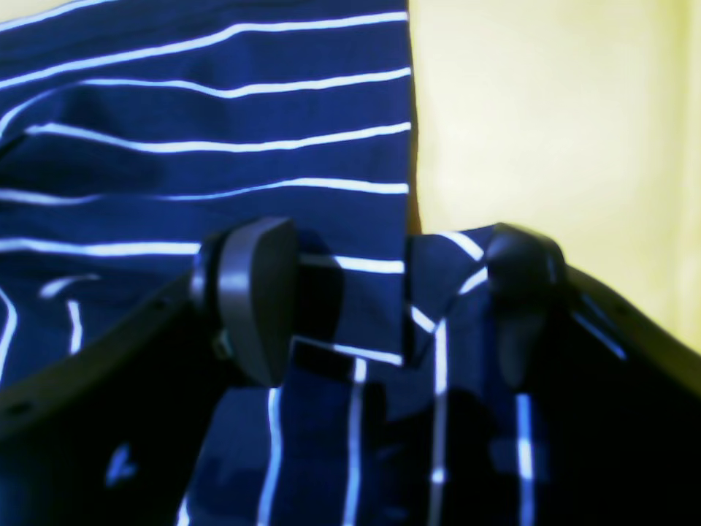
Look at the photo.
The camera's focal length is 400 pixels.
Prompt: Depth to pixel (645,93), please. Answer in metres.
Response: Looking through the camera, pixel (645,93) is about 0.142 metres away.

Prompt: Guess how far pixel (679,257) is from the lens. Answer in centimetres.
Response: From the lens, pixel (679,257) is about 13.0 centimetres away.

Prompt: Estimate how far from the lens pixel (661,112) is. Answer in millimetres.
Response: From the lens, pixel (661,112) is about 140 millimetres away.

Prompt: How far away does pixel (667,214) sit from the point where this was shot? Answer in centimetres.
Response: From the viewpoint of this photo, pixel (667,214) is 13.3 centimetres away.

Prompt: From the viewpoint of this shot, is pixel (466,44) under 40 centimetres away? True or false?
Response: True.

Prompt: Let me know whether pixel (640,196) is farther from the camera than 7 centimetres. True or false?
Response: True.

